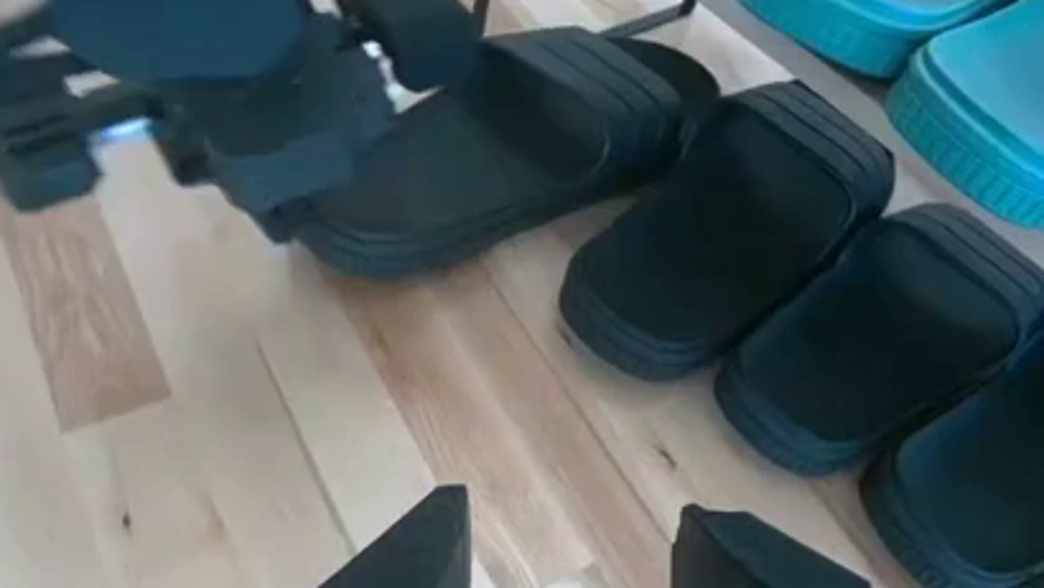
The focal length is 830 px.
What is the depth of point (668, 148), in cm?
45.8
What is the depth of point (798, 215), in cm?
42.9
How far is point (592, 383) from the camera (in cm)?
39.8
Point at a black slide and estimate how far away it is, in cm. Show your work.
Location: (724, 240)
Edges: (668, 181), (787, 300)
Apparent size = sqrt((787 - 668)**2 + (300 - 181)**2) = 168 px
True size ~ 8.9 cm
Distance from the camera = focal length * true size / apparent size = 830 * 8.9 / 168 = 44.0 cm
